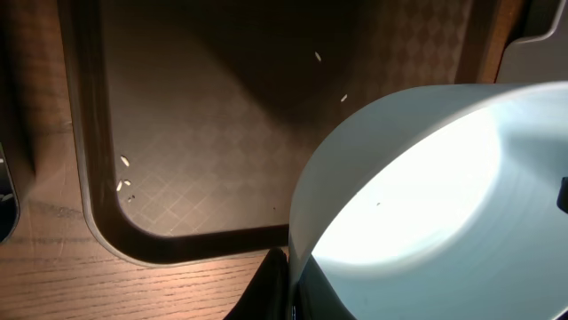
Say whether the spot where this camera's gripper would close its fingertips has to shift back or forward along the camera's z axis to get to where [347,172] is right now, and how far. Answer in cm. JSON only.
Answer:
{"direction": "back", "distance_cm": 2.1}

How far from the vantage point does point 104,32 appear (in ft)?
0.495

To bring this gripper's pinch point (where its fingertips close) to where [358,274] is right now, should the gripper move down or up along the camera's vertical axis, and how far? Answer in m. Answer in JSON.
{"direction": "down", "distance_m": 0.020}

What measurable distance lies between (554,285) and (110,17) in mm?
238

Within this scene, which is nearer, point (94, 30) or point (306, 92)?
point (94, 30)

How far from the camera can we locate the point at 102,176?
169 millimetres

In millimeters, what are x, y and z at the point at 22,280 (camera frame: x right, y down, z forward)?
(-160, 73, 174)

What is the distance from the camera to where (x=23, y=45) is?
0.140 m

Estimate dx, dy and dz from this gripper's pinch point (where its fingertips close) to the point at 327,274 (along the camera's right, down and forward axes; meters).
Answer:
(0.020, 0.017, 0.032)

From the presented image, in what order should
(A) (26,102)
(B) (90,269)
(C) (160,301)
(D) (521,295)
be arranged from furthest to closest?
1. (C) (160,301)
2. (B) (90,269)
3. (A) (26,102)
4. (D) (521,295)

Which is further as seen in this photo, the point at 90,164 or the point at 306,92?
the point at 306,92

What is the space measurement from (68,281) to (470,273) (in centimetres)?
23.2

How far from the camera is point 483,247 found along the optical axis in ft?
0.425

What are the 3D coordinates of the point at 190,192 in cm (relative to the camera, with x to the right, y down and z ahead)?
(-6.5, 2.2, 19.5)

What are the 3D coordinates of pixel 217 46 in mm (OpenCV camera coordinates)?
(-41, -69, 174)

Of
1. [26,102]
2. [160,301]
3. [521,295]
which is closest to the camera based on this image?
[521,295]

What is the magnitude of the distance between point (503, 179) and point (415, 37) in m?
0.151

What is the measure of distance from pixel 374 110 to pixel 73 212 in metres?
0.182

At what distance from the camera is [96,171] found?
0.166m

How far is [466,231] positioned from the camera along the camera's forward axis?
134 millimetres

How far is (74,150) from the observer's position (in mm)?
162

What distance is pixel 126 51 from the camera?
6.18 inches

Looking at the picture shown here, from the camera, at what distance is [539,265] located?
0.383 feet

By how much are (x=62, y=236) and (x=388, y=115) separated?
0.651ft

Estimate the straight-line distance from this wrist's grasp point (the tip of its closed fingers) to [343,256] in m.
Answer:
0.046

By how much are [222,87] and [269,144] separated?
51 millimetres

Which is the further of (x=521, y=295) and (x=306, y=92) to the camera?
(x=306, y=92)
